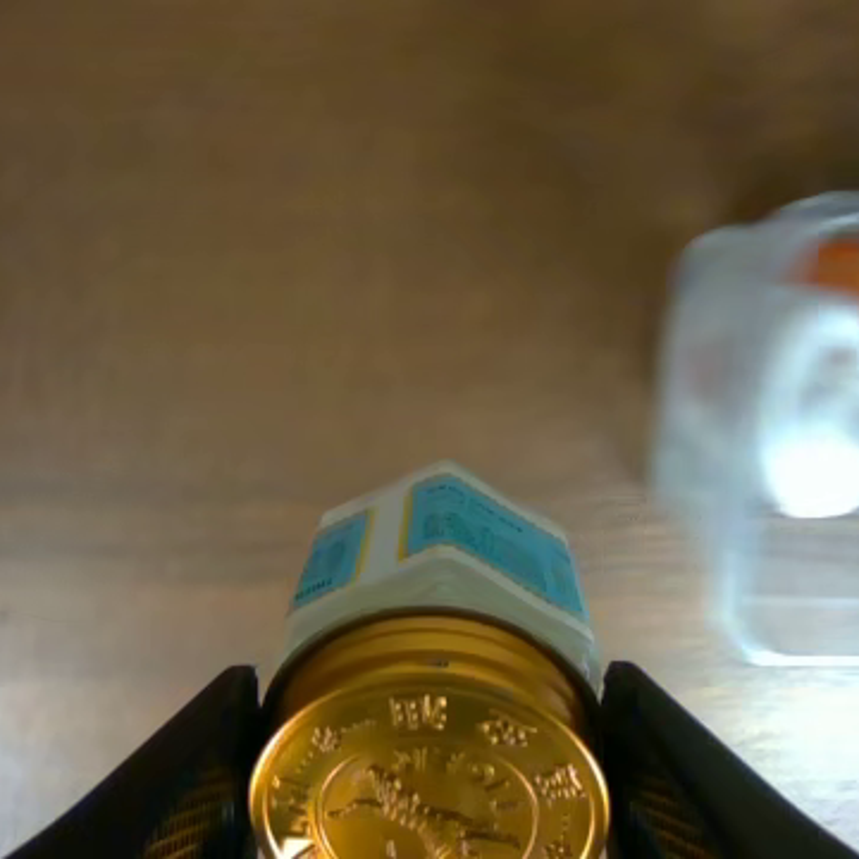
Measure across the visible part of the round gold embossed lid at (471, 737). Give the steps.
Real span: about 3.0 cm
Opposite edges: (275, 737), (578, 737)
Apparent span = 578 - 275 = 303 px
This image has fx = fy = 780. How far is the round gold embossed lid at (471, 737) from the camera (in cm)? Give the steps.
Depth = focal length * real span / apparent span = 780 * 3.0 / 303 = 7.7 cm
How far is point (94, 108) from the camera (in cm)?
27.7
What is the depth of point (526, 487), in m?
0.32
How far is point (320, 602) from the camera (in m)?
0.09
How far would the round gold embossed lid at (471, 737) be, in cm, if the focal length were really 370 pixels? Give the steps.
Depth = focal length * real span / apparent span = 370 * 3.0 / 303 = 3.7 cm
